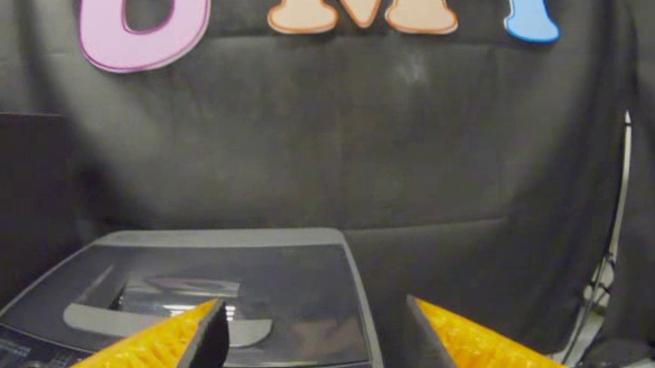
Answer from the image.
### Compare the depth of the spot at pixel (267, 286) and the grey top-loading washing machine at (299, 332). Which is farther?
Looks like the spot at pixel (267, 286).

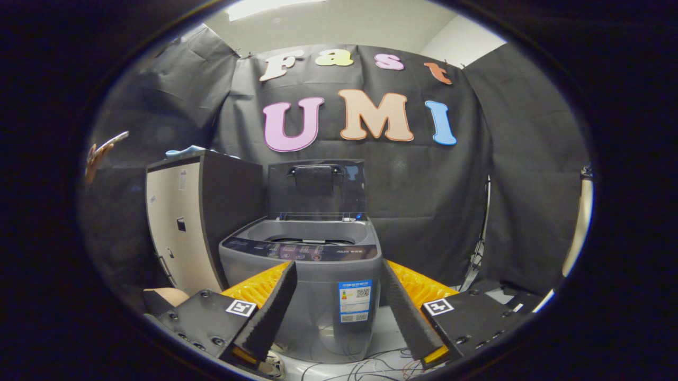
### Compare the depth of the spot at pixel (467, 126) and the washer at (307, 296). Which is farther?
Looks like the spot at pixel (467, 126).

